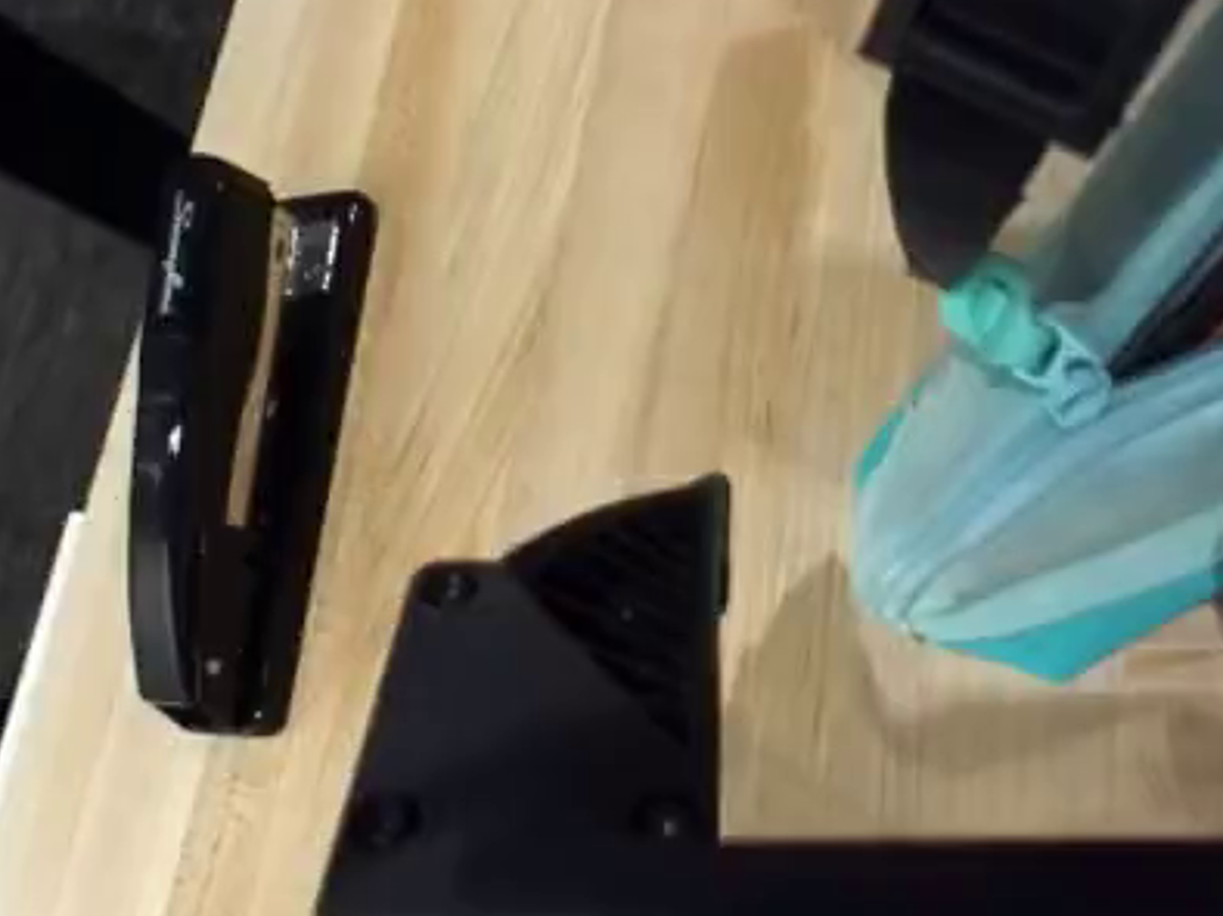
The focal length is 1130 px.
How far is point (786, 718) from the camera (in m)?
0.297
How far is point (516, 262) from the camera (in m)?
0.374
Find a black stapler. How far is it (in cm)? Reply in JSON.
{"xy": [237, 439], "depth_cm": 35.3}
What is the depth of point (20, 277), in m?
1.852
